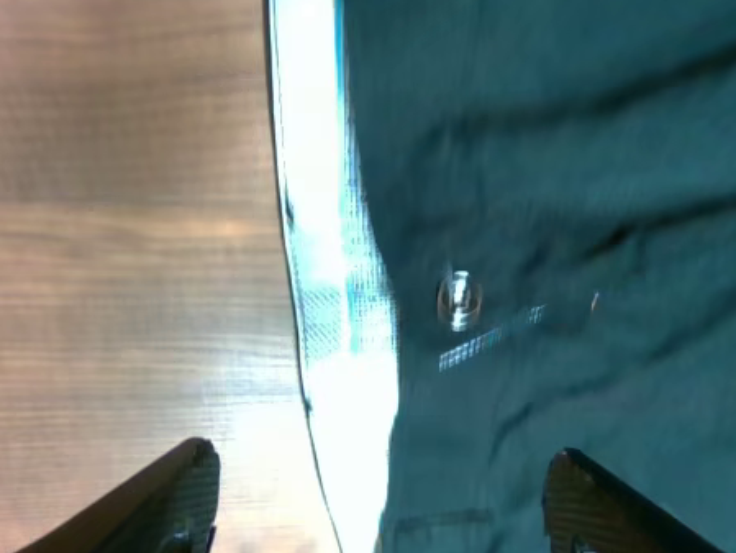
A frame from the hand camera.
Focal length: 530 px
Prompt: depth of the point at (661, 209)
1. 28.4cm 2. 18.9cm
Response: 2. 18.9cm

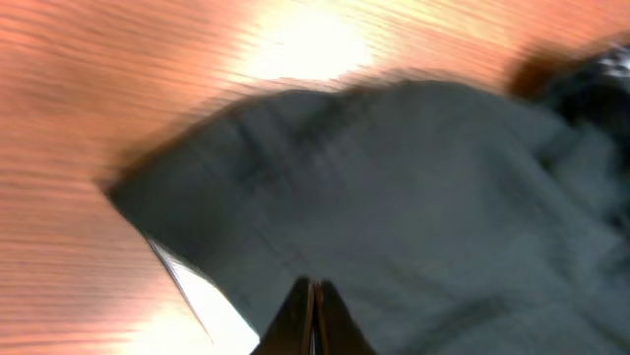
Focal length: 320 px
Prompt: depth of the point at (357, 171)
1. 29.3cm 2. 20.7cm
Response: 2. 20.7cm

